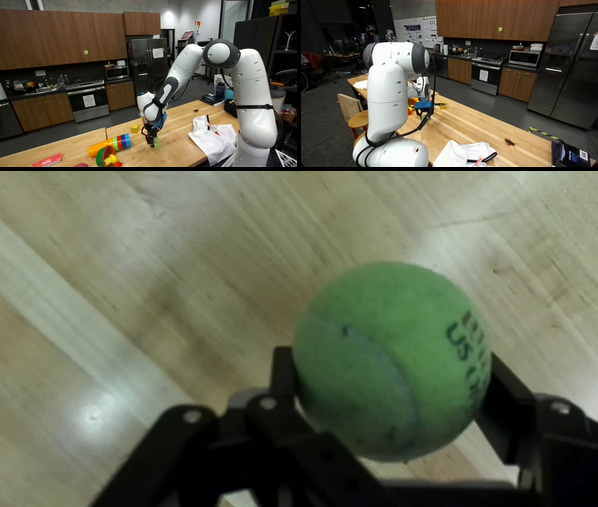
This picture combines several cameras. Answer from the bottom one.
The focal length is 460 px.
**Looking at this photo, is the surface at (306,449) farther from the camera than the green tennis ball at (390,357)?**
no

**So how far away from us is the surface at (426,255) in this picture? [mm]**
~219 millimeters

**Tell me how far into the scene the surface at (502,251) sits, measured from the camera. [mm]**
~219 millimeters

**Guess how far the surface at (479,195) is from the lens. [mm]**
~214 millimeters

